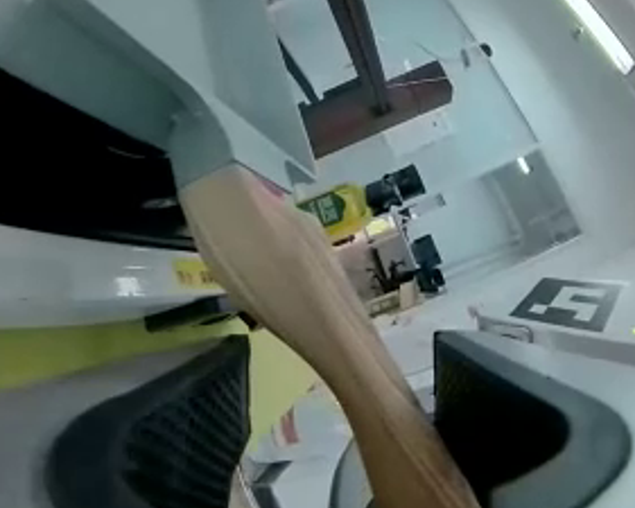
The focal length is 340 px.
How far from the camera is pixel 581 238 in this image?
104.16 inches

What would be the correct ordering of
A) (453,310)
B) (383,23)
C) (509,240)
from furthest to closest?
(509,240), (383,23), (453,310)

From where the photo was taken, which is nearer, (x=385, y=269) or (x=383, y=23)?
(x=383, y=23)

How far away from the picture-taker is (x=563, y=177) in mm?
2679

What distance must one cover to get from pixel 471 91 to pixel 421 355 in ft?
8.50

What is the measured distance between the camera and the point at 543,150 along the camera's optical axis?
2726mm

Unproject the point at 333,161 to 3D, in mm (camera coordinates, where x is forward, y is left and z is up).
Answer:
(3434, -162, 956)

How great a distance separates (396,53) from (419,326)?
9.300 feet

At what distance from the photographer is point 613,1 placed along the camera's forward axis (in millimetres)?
922

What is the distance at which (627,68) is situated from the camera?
1.73 meters

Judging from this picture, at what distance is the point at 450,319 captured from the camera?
2226mm

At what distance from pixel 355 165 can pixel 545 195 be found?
3.59m

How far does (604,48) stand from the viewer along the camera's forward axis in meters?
1.87

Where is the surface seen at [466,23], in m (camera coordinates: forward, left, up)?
(2.897, -1.611, 2.412)

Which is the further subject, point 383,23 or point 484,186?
point 484,186

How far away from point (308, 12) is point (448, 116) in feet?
6.73

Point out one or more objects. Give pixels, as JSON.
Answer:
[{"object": "handle", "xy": [308, 326]}]

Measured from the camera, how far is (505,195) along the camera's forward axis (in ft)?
19.58
